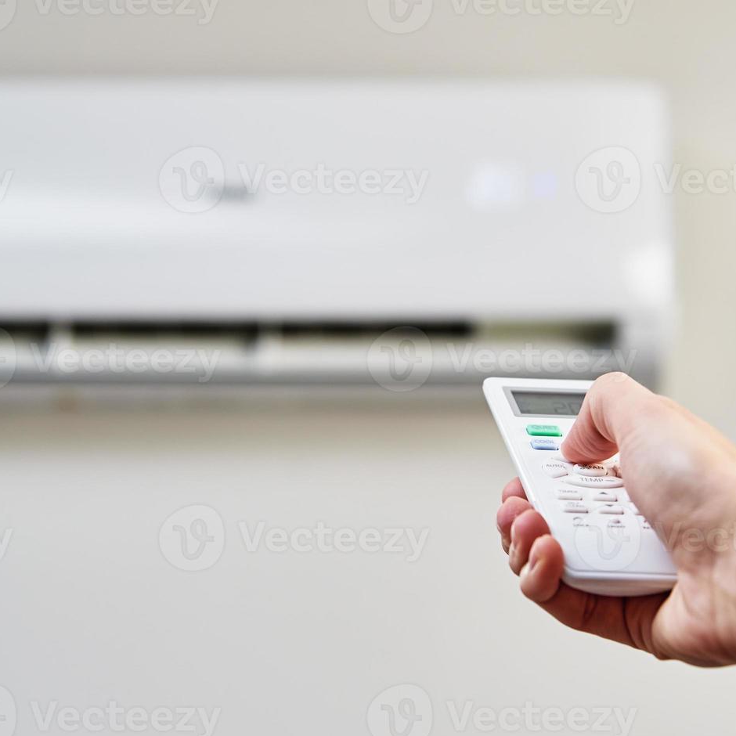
Find the real distance, not the image one, between the remote control lcd display near (549, 402) and the air conditioner near (230, 238). Report lengths in millimetres. Number only.
353
As seen in the photo, which lies farther from the camera: the air conditioner or the remote control lcd display?
air conditioner
Please tell me the depth of the white remote control as seen from the camera. Report lengths in millimetres. Number only.
807
